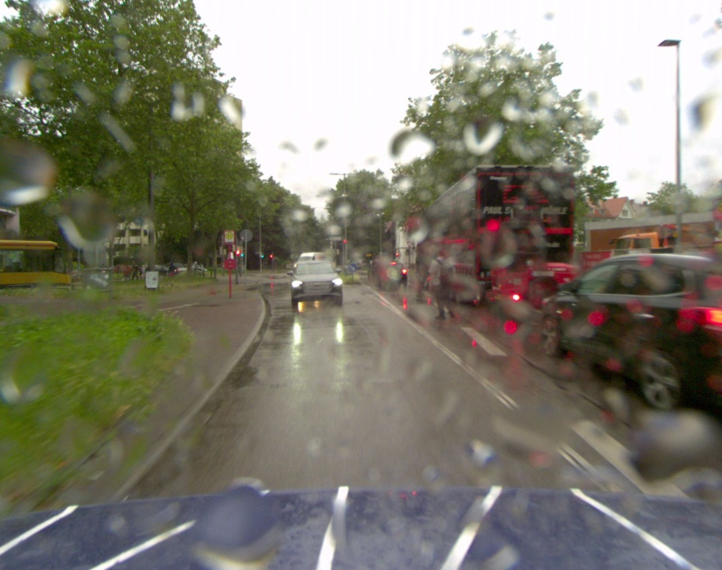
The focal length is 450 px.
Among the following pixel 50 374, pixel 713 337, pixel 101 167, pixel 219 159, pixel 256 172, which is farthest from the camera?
pixel 256 172

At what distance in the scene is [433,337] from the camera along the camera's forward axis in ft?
32.5

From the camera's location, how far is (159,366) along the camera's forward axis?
629 cm

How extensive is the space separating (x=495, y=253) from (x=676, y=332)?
780 centimetres

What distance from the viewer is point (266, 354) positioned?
8.36 meters

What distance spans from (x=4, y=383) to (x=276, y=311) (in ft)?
33.8

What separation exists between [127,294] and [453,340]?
17.5 meters

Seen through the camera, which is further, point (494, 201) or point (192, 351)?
point (494, 201)

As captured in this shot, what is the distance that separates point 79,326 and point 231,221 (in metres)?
35.9

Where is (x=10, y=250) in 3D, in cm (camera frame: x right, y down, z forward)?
(-1918, -192, 2387)

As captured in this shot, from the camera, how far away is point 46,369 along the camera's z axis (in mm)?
5867

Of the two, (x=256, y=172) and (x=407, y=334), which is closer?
(x=407, y=334)

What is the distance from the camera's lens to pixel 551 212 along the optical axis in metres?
12.0

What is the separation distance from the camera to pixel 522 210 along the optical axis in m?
11.9

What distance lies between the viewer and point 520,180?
1202 cm

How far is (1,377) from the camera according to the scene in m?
4.97

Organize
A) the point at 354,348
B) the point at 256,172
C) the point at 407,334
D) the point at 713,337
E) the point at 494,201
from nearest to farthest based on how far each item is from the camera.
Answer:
the point at 713,337
the point at 354,348
the point at 407,334
the point at 494,201
the point at 256,172

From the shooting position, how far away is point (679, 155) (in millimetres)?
15307

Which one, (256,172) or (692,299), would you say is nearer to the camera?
(692,299)

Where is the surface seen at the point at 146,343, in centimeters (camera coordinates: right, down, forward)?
(-389, 103, 806)

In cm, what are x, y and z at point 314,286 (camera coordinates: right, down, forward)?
(-165, 2, 1559)

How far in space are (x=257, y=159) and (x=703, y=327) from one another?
3735 centimetres

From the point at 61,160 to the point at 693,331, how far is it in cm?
2497
